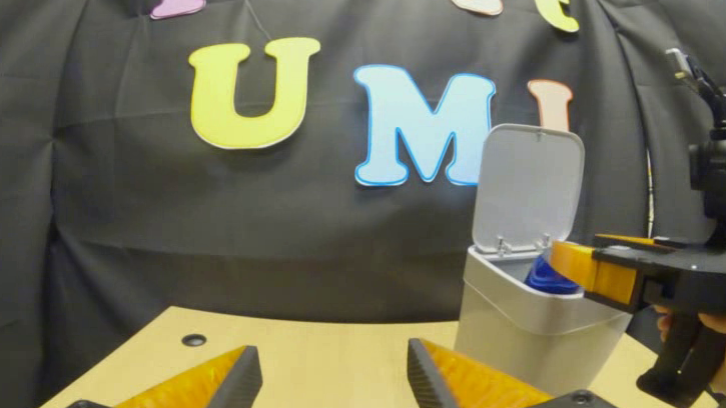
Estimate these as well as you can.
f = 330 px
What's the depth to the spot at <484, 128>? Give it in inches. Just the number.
30.0
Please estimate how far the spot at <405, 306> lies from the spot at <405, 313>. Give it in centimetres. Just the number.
2.4
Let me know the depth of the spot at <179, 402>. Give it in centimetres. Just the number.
7.7
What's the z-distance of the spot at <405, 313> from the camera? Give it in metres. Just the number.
0.798
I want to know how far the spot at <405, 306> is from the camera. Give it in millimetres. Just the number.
796
